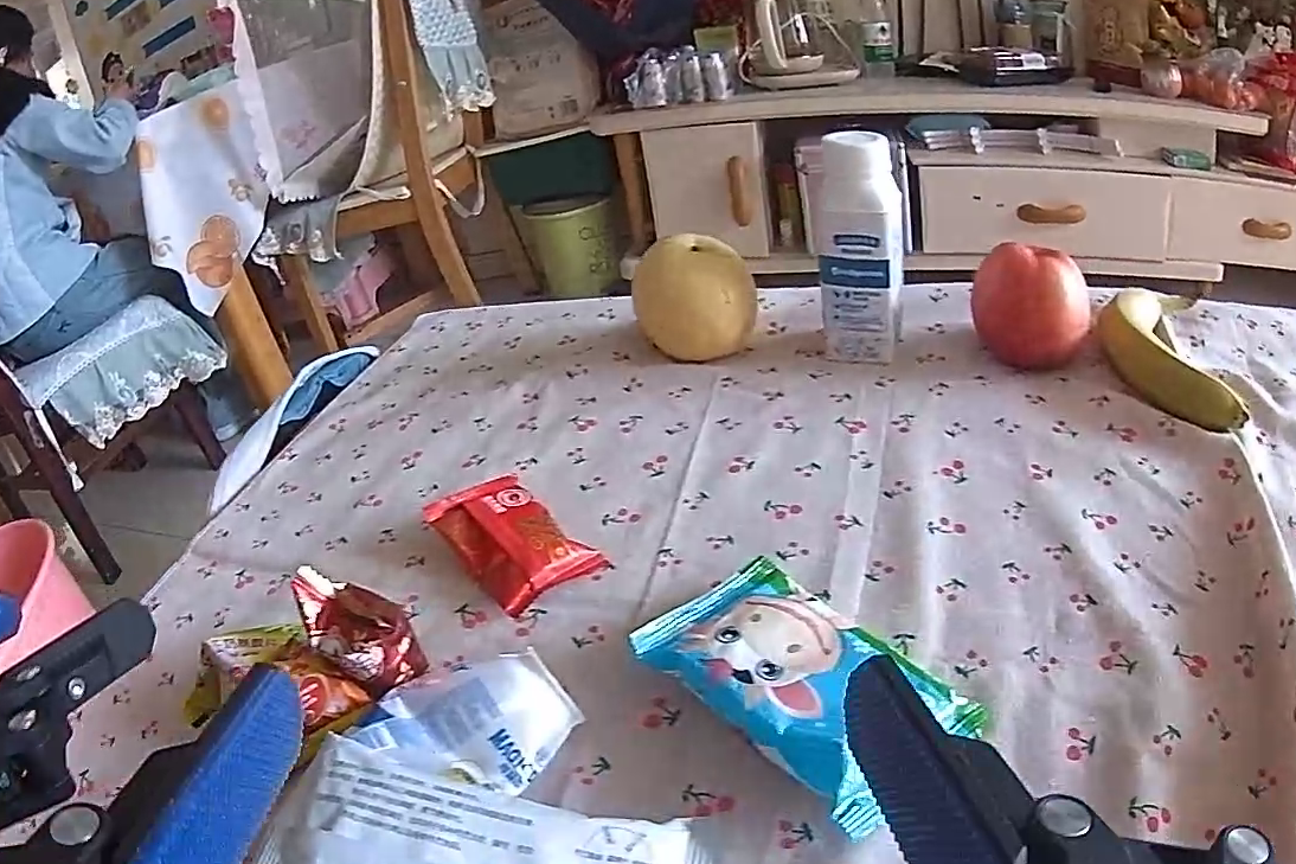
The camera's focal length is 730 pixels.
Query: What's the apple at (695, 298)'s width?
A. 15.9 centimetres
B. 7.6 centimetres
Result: B. 7.6 centimetres
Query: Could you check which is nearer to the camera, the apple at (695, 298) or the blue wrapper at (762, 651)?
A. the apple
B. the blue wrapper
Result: B. the blue wrapper
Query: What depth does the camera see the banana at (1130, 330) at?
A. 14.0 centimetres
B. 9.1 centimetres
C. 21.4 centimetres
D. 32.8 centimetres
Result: D. 32.8 centimetres
